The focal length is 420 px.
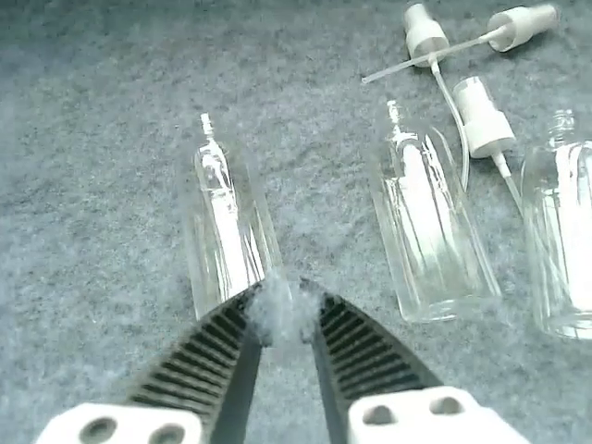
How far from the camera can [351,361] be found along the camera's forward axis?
0.10 metres

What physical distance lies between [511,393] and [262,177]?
0.16m

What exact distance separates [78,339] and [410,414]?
0.18 m

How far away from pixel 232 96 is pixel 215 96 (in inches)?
0.41

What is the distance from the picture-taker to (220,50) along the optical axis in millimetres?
275

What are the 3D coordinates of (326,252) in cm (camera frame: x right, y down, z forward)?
(1.6, 1.5, 21.0)

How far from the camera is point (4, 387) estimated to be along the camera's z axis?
19.3cm

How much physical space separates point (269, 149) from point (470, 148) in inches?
4.30

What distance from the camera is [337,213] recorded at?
0.22 m

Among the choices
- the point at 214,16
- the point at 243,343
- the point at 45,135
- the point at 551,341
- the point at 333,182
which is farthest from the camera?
the point at 214,16

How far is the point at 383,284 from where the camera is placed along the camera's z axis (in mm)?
201

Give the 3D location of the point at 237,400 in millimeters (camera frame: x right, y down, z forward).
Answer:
(-13, 40, 94)

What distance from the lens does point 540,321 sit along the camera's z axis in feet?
0.62

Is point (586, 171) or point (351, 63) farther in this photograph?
point (351, 63)

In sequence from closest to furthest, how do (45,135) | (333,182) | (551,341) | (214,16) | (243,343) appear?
(243,343)
(551,341)
(333,182)
(45,135)
(214,16)

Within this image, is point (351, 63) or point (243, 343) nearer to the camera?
point (243, 343)

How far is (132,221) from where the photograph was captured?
22.6cm

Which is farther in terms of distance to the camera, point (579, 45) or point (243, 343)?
point (579, 45)

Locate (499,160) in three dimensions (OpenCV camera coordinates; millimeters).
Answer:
(106, -32, 217)

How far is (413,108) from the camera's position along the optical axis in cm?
24.5

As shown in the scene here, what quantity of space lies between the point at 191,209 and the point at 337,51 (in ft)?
0.45

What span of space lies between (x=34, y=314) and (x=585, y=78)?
0.33m

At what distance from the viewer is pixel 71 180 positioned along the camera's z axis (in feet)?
0.79
